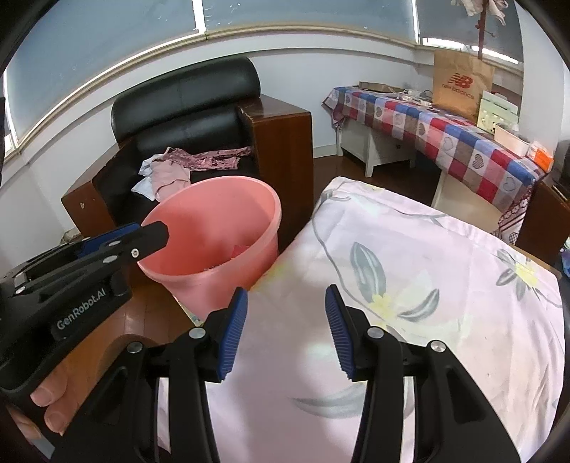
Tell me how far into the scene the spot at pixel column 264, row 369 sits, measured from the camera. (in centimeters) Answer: 17.4 centimeters
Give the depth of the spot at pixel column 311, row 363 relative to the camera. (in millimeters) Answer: 177 millimeters
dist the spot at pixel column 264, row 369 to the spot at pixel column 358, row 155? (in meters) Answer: 1.405 meters
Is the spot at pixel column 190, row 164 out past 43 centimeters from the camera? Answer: yes
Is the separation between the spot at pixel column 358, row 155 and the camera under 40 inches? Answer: no
